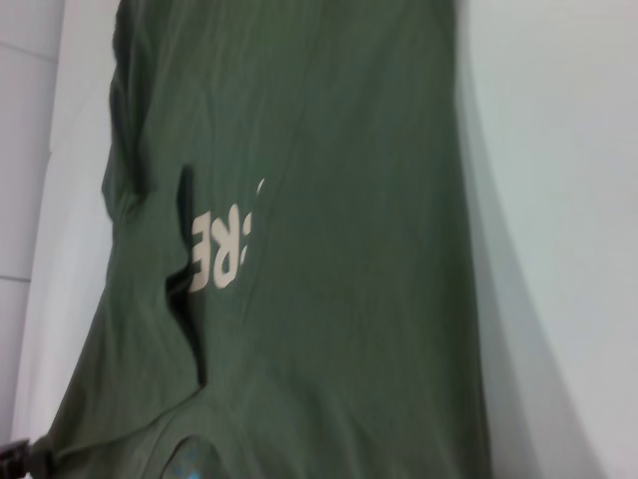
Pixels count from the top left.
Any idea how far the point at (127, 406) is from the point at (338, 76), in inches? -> 12.4in
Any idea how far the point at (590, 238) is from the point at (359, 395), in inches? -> 4.9in
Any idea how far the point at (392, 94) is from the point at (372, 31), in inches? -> 1.4in
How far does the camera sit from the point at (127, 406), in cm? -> 48.0cm
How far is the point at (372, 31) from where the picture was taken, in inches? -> 11.9in
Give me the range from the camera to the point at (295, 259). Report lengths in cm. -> 33.4cm
